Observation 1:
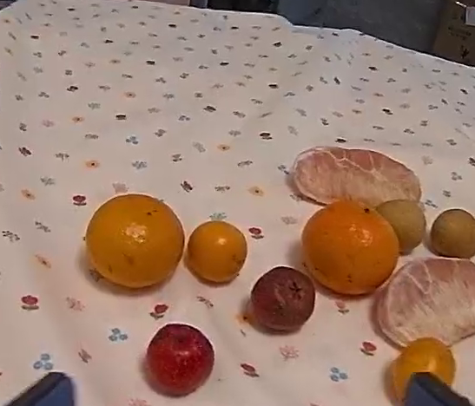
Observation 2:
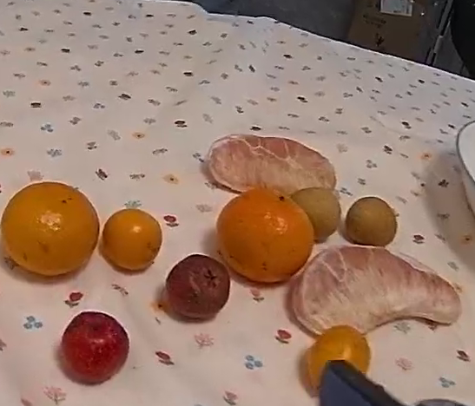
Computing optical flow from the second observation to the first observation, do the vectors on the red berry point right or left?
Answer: right
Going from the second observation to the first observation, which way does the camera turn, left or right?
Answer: left
